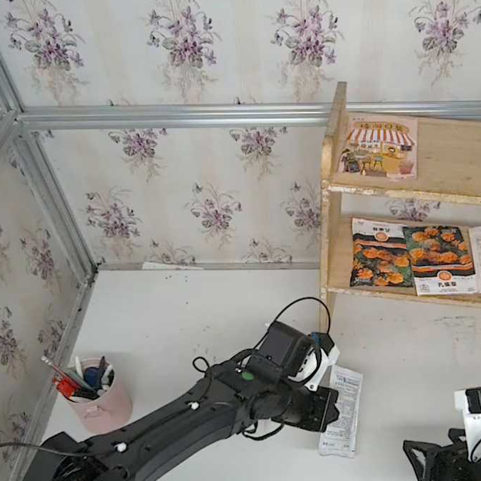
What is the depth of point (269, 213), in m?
1.16
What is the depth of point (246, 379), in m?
0.63
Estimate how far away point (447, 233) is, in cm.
98.2
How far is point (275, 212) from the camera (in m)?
1.16
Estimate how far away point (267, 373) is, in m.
0.68
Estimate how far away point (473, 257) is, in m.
0.94
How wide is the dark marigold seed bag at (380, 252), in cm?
11.4
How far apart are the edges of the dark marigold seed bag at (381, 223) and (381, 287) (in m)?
0.15
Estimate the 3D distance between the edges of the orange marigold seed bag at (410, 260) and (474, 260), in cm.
11.5
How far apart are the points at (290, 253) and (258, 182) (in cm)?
20.6
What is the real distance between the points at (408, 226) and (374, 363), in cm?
28.1
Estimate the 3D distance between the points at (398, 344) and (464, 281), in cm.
23.7
